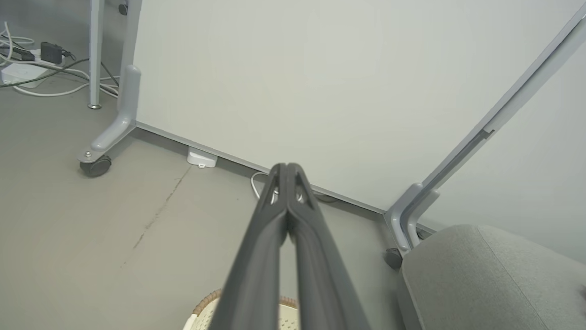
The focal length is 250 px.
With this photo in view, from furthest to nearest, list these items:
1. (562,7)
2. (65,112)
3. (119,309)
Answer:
(65,112) > (562,7) > (119,309)

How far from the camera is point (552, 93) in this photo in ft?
2.173

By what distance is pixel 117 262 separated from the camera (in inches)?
20.28

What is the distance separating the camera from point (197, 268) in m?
0.576

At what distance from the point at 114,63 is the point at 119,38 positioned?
1.094 feet

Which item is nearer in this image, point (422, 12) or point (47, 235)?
point (47, 235)

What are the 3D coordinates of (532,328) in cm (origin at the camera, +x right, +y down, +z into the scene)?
(39.7, 27.1, 39.1)

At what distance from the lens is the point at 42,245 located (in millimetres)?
475

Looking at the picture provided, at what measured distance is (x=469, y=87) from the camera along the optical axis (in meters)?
0.666

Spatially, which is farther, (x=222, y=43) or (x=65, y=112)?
(x=65, y=112)

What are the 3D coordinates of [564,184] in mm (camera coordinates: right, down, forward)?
(995, 72, 852)

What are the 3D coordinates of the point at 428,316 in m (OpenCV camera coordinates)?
(0.305, 0.339, 0.555)

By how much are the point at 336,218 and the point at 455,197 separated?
0.447 metres

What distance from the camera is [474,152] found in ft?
2.573

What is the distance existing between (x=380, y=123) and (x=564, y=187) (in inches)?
30.61

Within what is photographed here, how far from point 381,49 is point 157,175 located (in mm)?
712

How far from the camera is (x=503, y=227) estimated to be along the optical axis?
0.991 metres

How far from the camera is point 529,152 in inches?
30.73

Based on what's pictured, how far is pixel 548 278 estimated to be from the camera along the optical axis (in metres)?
0.467

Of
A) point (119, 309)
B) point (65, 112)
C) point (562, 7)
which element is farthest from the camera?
point (65, 112)

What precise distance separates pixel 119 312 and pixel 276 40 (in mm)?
667

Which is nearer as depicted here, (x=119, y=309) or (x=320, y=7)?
(x=119, y=309)

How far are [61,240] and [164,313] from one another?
0.860ft
